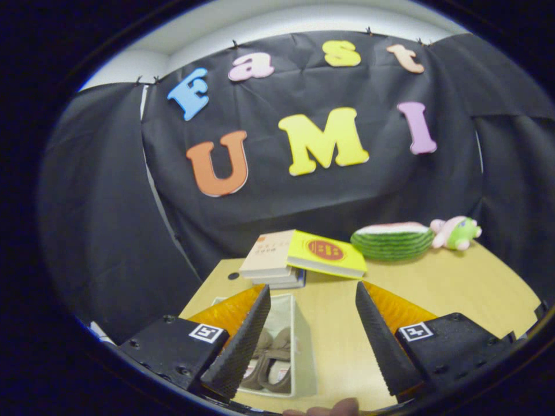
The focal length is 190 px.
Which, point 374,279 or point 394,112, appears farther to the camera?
point 394,112

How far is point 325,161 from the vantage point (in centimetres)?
73.4

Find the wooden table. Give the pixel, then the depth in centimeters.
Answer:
[457,289], 28.5 centimeters

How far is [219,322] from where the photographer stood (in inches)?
3.38

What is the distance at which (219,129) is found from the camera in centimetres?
76.0

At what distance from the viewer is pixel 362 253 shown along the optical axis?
60.7cm

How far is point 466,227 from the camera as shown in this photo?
14.86 inches

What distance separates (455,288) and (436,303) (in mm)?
96

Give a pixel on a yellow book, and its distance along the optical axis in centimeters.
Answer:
[326,254], 57.5 centimeters

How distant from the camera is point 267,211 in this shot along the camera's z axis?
2.737 ft

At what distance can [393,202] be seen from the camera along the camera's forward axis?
72.8cm

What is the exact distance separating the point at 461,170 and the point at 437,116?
1.124 ft

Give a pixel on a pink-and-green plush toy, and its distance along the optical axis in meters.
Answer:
[457, 233], 0.405 meters

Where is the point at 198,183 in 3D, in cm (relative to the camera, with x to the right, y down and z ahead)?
(-39.5, -13.6, 84.9)

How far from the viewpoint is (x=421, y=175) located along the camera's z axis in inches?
25.84

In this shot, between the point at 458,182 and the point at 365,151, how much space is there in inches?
21.85

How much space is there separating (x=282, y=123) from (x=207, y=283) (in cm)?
82.9

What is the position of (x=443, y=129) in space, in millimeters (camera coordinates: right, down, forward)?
(766, -453, 540)

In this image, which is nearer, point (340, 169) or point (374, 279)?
point (374, 279)

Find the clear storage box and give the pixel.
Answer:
(300, 341)

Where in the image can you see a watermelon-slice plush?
(393, 240)
